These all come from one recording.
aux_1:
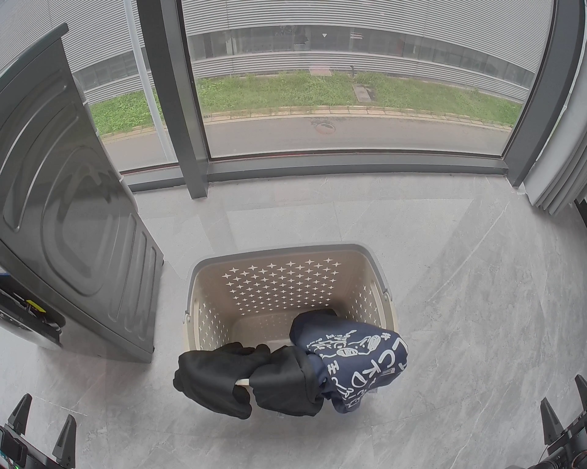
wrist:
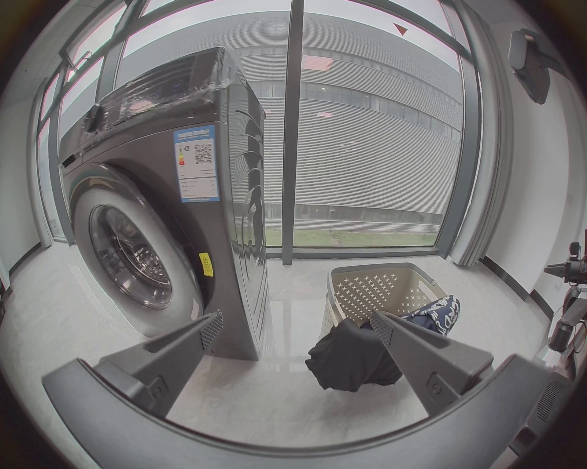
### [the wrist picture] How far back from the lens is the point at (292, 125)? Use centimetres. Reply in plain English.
Estimated at 70.0 cm.

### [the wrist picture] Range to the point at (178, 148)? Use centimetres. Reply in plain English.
Roughly 18.1 cm.

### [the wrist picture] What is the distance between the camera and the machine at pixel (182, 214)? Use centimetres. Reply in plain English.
Roughly 22.9 cm from the viewpoint.

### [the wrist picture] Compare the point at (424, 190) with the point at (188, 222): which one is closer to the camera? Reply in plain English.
The point at (188, 222) is closer.

